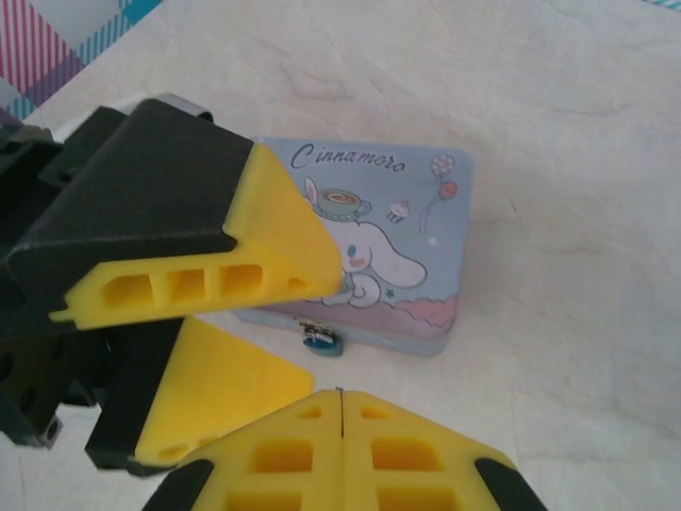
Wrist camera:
### Depth of the spot at (249,114) from the viewer, in m? Digits only.
0.43

### How far do you reckon the spot at (416,118) is from the tiny blue-teal padlock located at (320,341), in m? Digits only.
0.23

### Which is closer to the camera if you compare the tiny blue-teal padlock located at (320,341) and the spot at (486,28)?
tiny blue-teal padlock located at (320,341)

### is the spot at (370,124) closer than 0.8 m to the camera
yes

### Next: depth of the spot at (72,106) minus depth of the spot at (255,275). Measure in m. Digits only.
0.39

### what's the gap in depth from the cartoon-printed tin located at (426,245) to the spot at (416,118)
Measure in m. Digits only.
0.13

